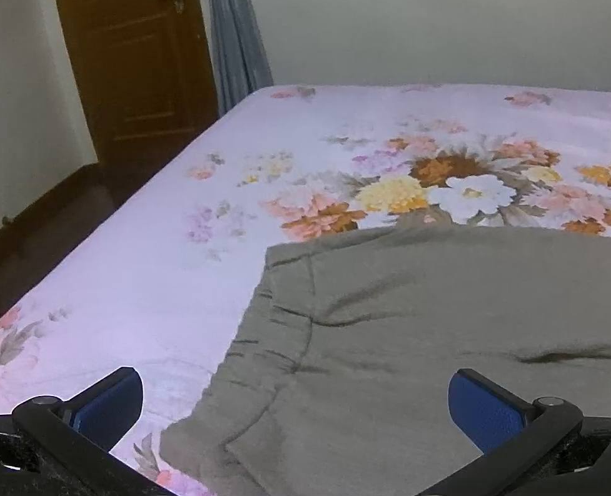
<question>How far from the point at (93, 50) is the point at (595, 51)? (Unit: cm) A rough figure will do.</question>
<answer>237 cm</answer>
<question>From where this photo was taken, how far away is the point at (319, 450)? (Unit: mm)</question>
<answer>316 mm</answer>
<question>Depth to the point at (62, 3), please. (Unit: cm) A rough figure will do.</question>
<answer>196 cm</answer>
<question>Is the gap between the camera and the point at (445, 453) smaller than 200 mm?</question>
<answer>No</answer>
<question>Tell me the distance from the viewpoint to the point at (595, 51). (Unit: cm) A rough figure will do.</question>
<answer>155 cm</answer>
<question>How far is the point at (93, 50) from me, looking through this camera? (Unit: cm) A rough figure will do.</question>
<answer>208 cm</answer>
